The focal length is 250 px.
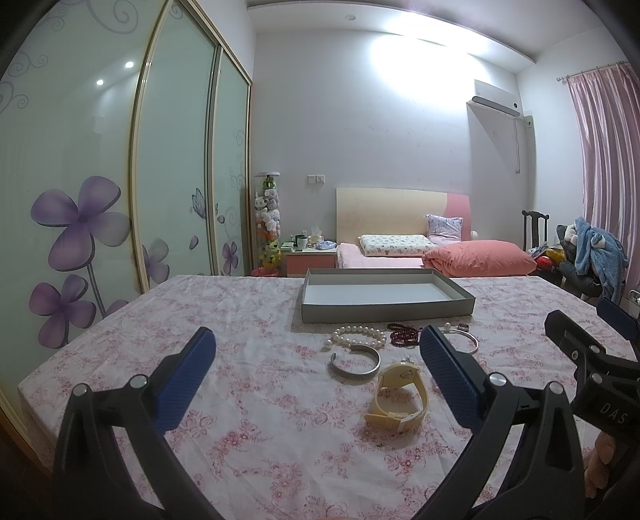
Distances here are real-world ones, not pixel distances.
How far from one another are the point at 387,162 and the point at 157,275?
2.216 m

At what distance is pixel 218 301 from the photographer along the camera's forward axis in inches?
18.91

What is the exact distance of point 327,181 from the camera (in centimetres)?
234.3

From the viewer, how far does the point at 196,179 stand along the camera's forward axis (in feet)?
4.482

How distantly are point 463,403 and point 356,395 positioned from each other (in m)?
0.200

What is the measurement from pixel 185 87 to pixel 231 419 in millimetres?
1614

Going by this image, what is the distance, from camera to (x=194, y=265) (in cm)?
140.0

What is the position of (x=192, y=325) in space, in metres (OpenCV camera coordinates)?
(-0.220, 0.112, 0.375)

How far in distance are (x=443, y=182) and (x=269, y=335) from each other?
2567 mm

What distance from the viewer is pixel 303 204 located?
2.398 meters

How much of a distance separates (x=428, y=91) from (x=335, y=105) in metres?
1.089

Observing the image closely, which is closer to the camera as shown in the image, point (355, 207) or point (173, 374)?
point (173, 374)

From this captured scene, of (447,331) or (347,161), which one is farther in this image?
(347,161)

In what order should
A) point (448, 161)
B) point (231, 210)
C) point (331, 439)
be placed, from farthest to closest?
point (448, 161) → point (231, 210) → point (331, 439)

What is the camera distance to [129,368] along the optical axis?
237 millimetres

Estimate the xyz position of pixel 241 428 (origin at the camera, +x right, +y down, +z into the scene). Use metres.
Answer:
(-0.075, 0.161, 0.187)

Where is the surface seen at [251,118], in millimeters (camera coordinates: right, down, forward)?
(-713, -1488, 2195)

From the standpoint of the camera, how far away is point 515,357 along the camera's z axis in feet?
0.833

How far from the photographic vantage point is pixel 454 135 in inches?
85.16

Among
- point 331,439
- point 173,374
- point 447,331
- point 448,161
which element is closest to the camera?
point 173,374

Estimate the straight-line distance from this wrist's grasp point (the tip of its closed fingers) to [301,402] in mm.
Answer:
153

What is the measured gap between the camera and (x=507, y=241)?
238.9 cm

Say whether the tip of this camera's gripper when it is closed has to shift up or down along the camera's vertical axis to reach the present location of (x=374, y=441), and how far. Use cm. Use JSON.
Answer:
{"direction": "down", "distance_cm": 12.9}

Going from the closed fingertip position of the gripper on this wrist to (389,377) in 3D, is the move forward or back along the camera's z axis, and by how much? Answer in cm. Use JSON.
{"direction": "forward", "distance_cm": 10.4}

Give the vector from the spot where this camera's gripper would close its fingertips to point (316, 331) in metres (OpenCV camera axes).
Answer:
(-0.004, 0.076, 0.249)

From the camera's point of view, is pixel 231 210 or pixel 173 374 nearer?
pixel 173 374

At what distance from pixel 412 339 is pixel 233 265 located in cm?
187.9
